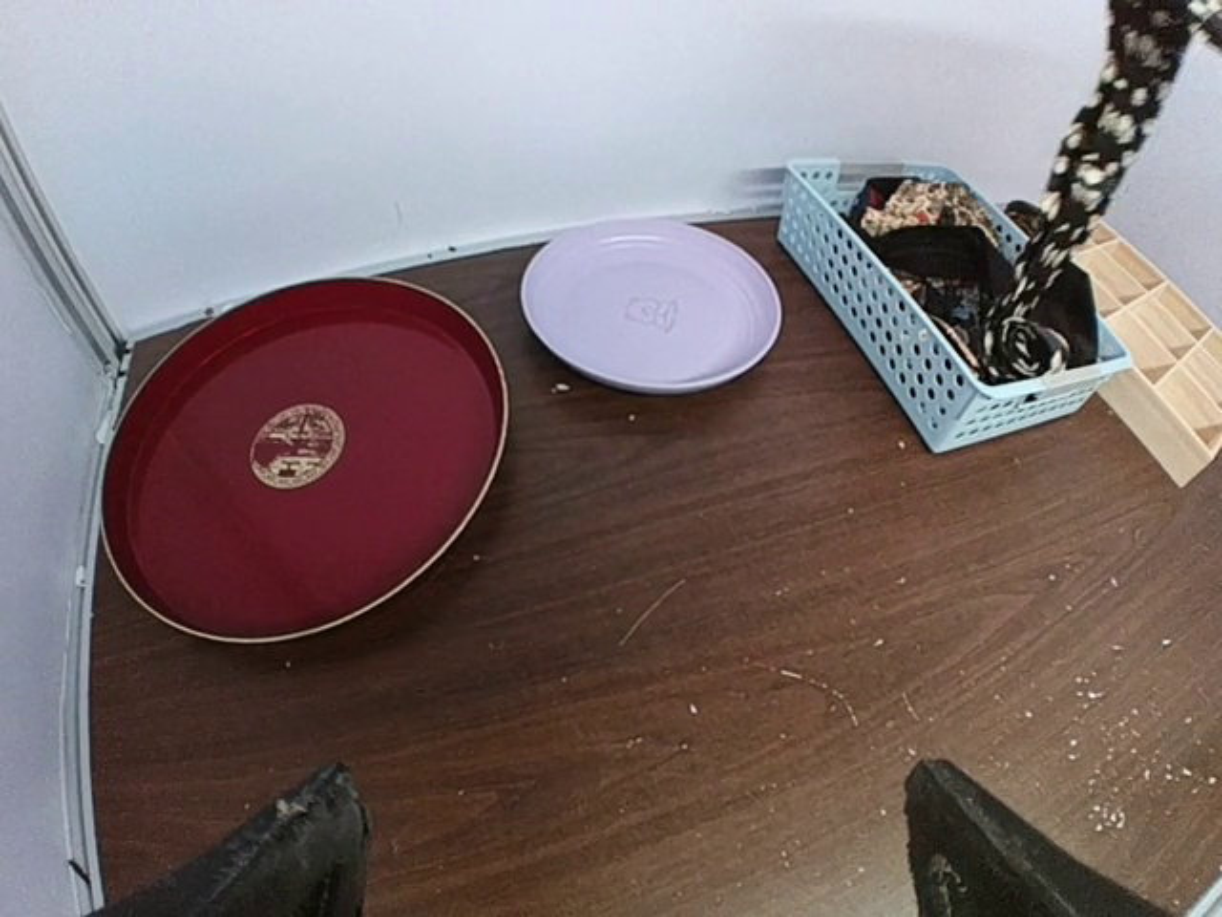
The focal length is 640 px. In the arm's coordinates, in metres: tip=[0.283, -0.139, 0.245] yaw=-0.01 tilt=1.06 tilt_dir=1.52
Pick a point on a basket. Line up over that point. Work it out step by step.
Basket: at (957, 411)
Going straight down, the gripper lands at: (600, 856)
Error right in the picture: about 0.232 m
Error up in the picture: about 0.260 m
Picture right, in the arm's axes = (cos(yaw), sin(yaw)) = (cos(-0.01), sin(-0.01)) = (1.000, -0.010)
Picture up, in the arm's axes = (-sin(yaw), cos(yaw)) = (0.010, 1.000)
Move = error right * picture right + error up * picture up = 0.232 * (1.000, -0.010) + 0.260 * (0.010, 1.000) = (0.235, 0.258) m
Target = tip + move = (0.283, -0.139) + (0.235, 0.258) = (0.518, 0.119) m
Length of the move = sqrt(0.235^2 + 0.258^2) = 0.349 m
Lined up before the move (within 0.02 m)? 0.349 >= 0.02, so no
